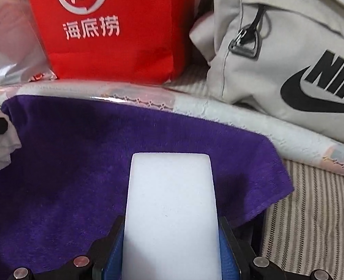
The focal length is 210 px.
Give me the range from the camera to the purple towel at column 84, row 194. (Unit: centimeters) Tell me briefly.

Around 17.7 centimeters.

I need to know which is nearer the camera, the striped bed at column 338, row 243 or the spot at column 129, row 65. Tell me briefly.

The striped bed at column 338, row 243 is closer to the camera.

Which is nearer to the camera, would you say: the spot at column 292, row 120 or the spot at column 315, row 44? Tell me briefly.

The spot at column 315, row 44 is closest.

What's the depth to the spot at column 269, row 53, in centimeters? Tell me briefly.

Estimated at 18.4 centimeters.

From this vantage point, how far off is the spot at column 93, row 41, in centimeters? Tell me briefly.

25.5 centimeters, roughly.

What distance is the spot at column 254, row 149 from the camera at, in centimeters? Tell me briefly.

Close to 16.8 centimeters.

